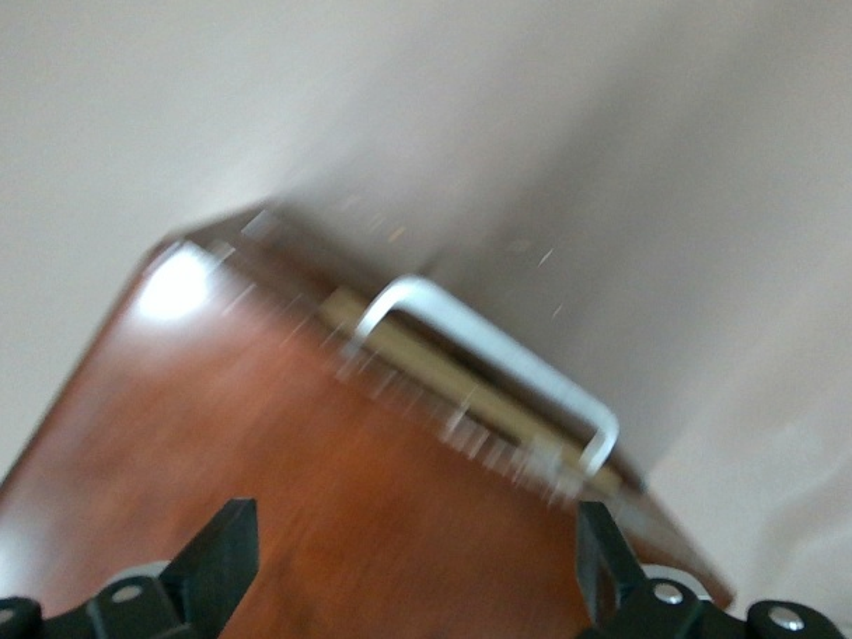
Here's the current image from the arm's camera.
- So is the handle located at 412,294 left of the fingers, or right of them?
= left
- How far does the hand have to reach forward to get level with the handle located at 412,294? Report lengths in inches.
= 4.9
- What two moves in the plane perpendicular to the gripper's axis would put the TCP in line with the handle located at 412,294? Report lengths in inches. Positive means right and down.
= [-0.4, -2.3]
